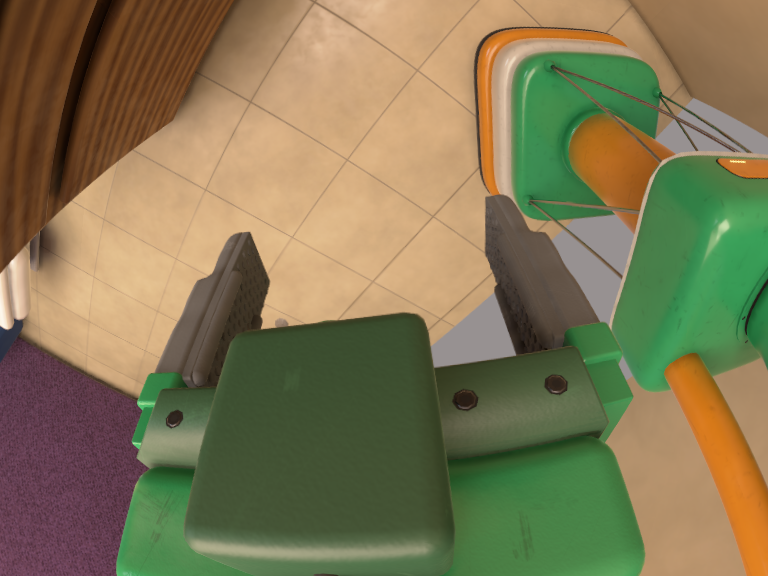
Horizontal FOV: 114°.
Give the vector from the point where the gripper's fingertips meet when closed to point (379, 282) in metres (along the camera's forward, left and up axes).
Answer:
(1.228, 0.010, 0.000)

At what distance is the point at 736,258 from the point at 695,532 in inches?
73.26

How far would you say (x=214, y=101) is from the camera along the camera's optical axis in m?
0.938

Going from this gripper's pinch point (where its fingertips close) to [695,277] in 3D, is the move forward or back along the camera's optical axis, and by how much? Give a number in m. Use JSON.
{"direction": "forward", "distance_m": 0.131}

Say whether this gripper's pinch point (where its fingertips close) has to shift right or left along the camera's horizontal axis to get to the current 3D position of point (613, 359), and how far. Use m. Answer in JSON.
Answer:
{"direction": "right", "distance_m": 0.060}

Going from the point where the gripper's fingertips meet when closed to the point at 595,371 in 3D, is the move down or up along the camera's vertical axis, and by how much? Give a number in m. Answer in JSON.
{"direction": "down", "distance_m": 0.039}

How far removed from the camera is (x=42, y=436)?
133.3cm

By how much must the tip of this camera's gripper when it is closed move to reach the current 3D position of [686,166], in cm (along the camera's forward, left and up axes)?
(14.0, -31.5, 10.5)

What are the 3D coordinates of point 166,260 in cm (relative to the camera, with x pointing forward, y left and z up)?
(128.5, 81.2, 10.3)

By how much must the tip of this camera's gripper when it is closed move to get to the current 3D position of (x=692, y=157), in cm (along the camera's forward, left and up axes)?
(14.7, -33.6, 12.0)

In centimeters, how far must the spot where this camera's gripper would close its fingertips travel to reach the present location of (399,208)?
106.4

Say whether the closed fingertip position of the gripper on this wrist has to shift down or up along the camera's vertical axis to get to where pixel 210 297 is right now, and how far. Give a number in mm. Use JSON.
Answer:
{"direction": "down", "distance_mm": 23}

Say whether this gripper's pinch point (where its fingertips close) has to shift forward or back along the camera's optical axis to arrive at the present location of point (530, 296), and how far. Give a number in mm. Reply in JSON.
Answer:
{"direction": "back", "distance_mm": 57}

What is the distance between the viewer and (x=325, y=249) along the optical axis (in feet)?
4.218

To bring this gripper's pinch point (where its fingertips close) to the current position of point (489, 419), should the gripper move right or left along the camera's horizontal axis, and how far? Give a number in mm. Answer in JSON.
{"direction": "right", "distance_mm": 24}

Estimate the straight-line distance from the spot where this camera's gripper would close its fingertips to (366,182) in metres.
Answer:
1.021

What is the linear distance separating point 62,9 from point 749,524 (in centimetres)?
86.2

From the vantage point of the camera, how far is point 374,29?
84.1 centimetres

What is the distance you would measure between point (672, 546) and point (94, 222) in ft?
9.485

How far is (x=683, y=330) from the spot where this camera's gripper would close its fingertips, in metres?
0.371
